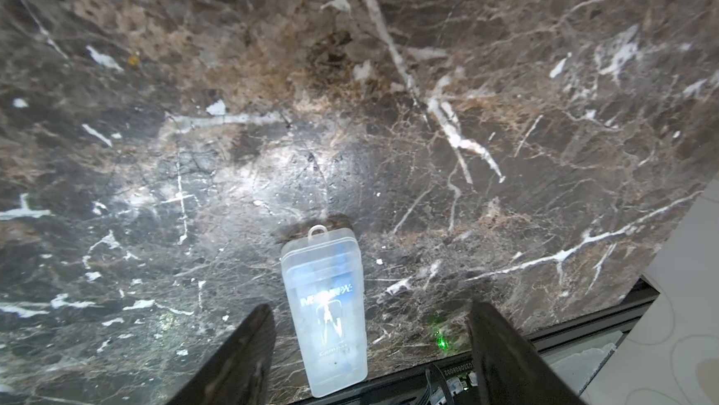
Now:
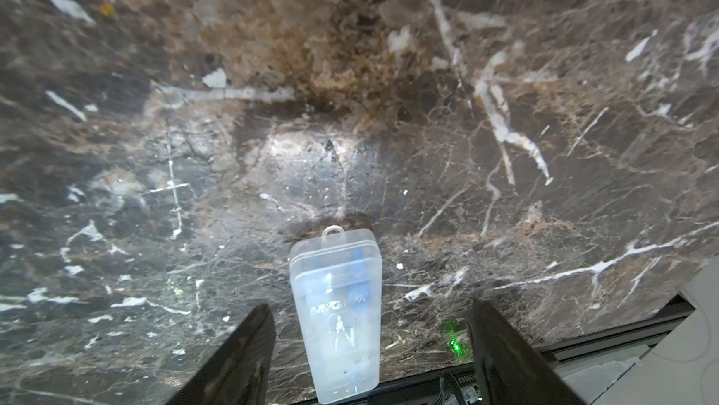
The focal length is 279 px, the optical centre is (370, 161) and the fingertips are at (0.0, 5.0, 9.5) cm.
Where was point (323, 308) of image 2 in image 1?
[311, 299]
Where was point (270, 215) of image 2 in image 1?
[263, 220]
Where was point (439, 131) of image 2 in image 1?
[402, 141]
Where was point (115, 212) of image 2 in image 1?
[131, 222]
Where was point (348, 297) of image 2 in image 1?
[333, 288]
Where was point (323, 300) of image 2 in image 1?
[312, 291]
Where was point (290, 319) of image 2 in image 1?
[283, 316]
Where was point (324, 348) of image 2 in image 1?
[315, 340]
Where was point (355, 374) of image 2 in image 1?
[344, 365]
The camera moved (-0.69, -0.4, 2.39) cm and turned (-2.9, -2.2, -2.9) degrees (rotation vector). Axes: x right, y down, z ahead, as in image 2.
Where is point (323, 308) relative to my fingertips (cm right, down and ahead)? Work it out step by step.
In image 1: (311, 299)
Lens distortion: small
Corrected for the turn = (311, 299) rotated by (2.9, 2.2, 2.9) degrees = (317, 278)
Disparity in y = 278 - 308 = -30 px
Pixels from centre = 278 - 161 = 117 px
Depth = (focal length * move down - pixels from centre * move ahead) / disparity = (279 * (-0.4) - 117 * 2.39) / (-30) = (-111.6 - 279.63) / (-30) = -391.23 / (-30) = 13.0 cm
Right of the camera: about -2.2 cm
Down from the camera: about 6.5 cm
Offset = (right, down, depth) - fingertips = (-2.2, 6.5, 13.0) - (0.0, 5.0, 9.5) = (-2.2, 1.5, 3.5) cm
Is that point where the fingertips would close? no
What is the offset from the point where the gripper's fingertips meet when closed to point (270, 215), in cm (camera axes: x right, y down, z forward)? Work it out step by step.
In image 1: (263, 220)
Lens distortion: small, but non-square pixels can throw off triangulation
Depth: about 11.9 cm
Right of the camera = (x - centre x) * depth / focal length = (270 - 370) * 11.9 / 279 = -4.3 cm
Down from the camera = (y - centre y) * depth / focal length = (215 - 161) * 11.9 / 279 = 2.3 cm
Offset = (right, down, depth) - fingertips = (-4.3, 2.3, 11.9) - (0.0, 5.0, 9.5) = (-4.3, -2.7, 2.4) cm
Is that point where the fingertips would close? no
